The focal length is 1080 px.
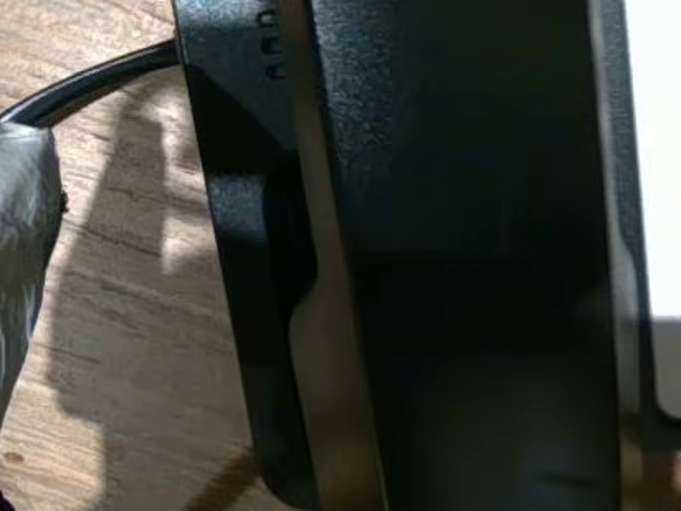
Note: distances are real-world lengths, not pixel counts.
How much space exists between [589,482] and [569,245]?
31mm

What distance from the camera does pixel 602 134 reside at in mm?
126

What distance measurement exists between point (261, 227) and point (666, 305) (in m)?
0.068

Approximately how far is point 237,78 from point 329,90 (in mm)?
45

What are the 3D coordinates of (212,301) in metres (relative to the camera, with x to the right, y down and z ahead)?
(-0.024, 0.009, 0.207)

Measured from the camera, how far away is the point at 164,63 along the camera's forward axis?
0.184 metres

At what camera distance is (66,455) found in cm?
21.2

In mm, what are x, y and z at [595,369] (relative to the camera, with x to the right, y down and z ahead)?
(32, 14, 133)

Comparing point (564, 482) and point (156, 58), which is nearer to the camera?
point (564, 482)

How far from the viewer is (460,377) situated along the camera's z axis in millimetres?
132

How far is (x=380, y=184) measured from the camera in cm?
12.6

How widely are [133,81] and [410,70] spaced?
0.088 m

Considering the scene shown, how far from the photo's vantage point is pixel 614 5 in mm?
163

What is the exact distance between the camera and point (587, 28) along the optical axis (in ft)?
0.403

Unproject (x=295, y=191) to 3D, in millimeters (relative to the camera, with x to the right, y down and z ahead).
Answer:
(-7, -10, 171)

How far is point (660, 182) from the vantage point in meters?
0.172

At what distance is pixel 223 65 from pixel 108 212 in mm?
52

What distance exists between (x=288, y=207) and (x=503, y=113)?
0.183 ft

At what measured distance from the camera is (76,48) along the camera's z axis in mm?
197

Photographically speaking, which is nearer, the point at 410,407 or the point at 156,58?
the point at 410,407
